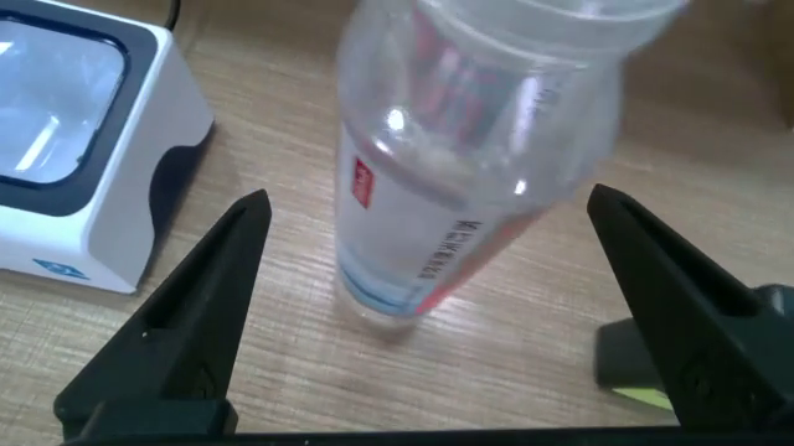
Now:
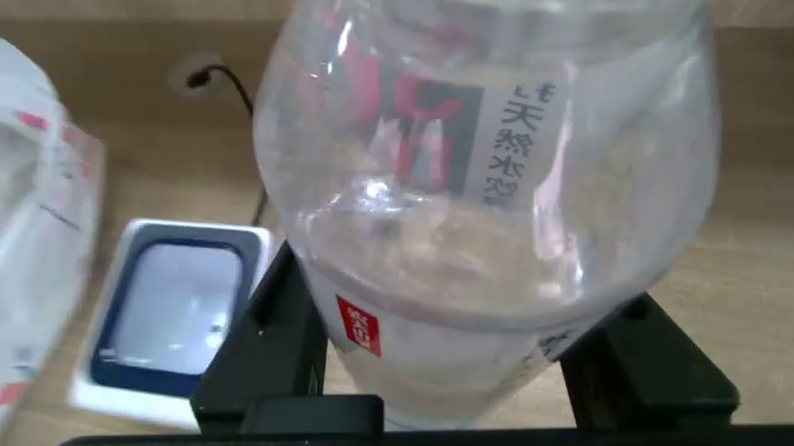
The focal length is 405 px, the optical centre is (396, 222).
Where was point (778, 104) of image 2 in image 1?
[705, 56]
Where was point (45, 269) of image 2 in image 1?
out of view
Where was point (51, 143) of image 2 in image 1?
out of view
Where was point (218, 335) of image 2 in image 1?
[87, 137]
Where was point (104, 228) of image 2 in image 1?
out of view
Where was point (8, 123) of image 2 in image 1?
out of view
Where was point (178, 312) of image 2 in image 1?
[30, 104]
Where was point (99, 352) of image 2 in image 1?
out of view
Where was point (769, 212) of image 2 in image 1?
[682, 145]
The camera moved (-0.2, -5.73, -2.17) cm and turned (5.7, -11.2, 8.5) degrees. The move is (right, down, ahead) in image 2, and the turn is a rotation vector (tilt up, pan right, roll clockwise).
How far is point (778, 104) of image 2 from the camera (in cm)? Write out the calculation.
Match in image 1: (705, 56)
Lens distortion: small
Without the rotation = (705, 56) rotated by (-5.7, 11.2, -8.5) degrees = (803, 20)
Parallax in y = 20 - 104 = -84 px
Pixels from centre = 20 - 222 = -202 px
Depth = (focal length * move down - pixels from centre * move ahead) / parallax = (405 * (-5.73) - (-202) * (-2.17)) / (-84) = (-2320.65 - 438.34) / (-84) = -2758.99 / (-84) = 32.8 cm
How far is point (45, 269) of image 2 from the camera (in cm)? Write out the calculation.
Match in image 1: out of view, so can't triangulate
Depth by eye ≈ 23.9 cm
